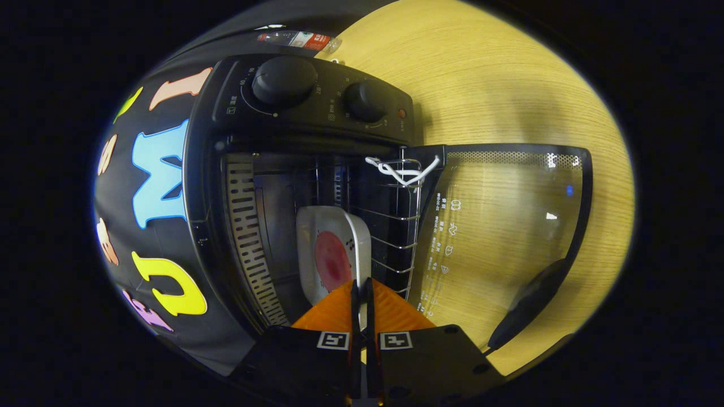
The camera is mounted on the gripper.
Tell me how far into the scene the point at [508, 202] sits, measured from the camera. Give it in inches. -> roughly 4.2 in
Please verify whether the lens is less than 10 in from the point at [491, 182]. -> yes
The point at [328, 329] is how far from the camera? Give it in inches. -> roughly 2.8 in
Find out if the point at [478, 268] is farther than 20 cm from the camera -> no
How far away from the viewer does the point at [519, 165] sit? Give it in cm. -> roughly 9.7 cm
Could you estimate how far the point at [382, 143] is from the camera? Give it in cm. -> roughly 12.9 cm
